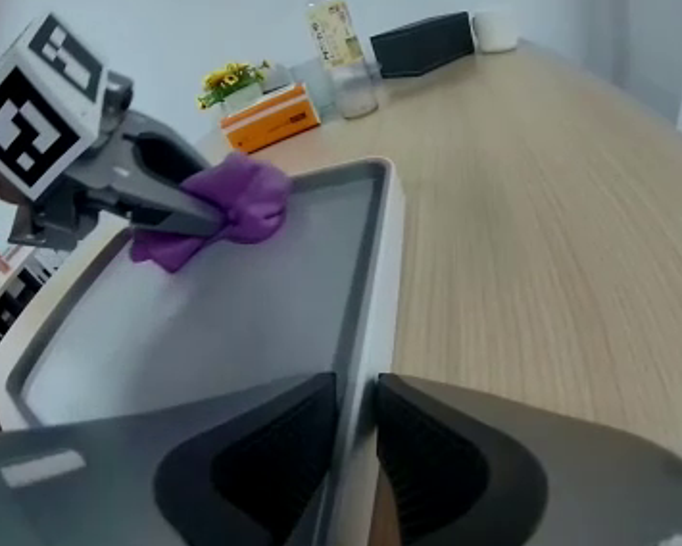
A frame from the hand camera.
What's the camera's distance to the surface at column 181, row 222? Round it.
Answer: About 20 centimetres
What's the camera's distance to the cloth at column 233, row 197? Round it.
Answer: About 21 centimetres
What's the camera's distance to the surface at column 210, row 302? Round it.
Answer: About 18 centimetres
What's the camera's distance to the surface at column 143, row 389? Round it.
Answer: About 15 centimetres
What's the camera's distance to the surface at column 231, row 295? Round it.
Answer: About 17 centimetres
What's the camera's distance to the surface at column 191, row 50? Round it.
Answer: About 73 centimetres
